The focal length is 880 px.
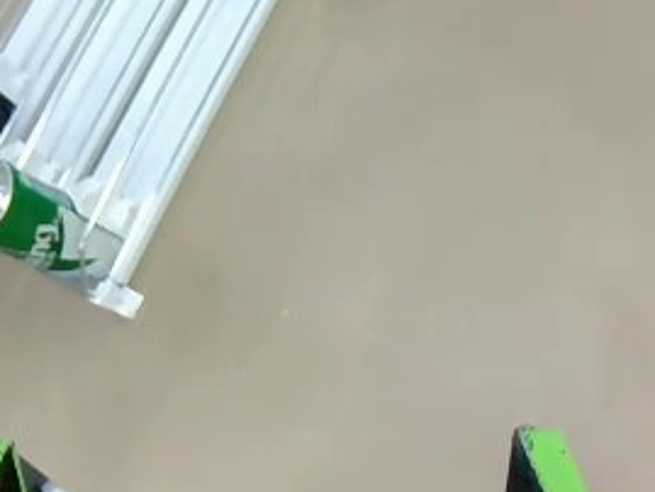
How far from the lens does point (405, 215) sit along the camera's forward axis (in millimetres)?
563

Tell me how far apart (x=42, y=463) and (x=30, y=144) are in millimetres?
242

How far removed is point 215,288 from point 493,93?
0.735 feet

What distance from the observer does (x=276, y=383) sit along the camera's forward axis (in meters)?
0.562

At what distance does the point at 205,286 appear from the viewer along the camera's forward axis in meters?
0.593

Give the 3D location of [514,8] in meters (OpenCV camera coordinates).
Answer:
(0.127, -0.158, 0.573)

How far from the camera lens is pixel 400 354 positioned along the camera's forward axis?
21.37 inches

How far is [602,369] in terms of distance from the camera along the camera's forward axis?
1.649 feet

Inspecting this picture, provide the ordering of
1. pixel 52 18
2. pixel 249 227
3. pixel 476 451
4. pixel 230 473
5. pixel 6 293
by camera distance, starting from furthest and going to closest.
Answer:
pixel 52 18 → pixel 6 293 → pixel 249 227 → pixel 230 473 → pixel 476 451

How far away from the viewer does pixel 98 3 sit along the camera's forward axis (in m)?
0.677

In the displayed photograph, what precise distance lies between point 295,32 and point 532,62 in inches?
6.70

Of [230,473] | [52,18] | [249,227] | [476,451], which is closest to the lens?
[476,451]

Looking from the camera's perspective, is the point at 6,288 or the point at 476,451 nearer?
the point at 476,451

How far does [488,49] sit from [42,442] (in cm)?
41.2

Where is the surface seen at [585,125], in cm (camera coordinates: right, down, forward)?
(16.3, -7.4, 54.1)

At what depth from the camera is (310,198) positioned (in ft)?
1.922

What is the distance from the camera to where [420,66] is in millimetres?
585

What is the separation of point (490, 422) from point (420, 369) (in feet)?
0.179

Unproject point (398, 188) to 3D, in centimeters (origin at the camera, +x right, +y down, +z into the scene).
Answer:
(4.5, -3.6, 56.9)

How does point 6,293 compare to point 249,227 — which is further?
point 6,293

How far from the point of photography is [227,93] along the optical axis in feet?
2.047

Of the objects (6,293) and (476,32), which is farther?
(6,293)

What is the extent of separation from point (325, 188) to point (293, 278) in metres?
0.063
